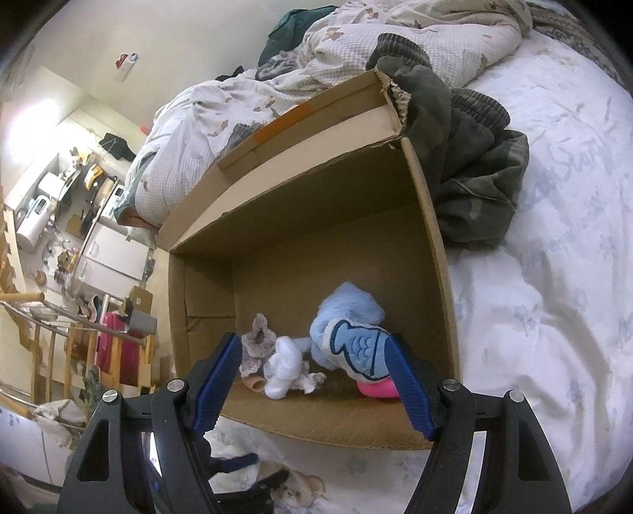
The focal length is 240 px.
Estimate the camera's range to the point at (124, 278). Around 202.0 cm.
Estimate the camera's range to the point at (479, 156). Around 16.6 cm.
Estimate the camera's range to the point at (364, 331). Around 17.1 cm.
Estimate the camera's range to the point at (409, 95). Around 11.1 cm.
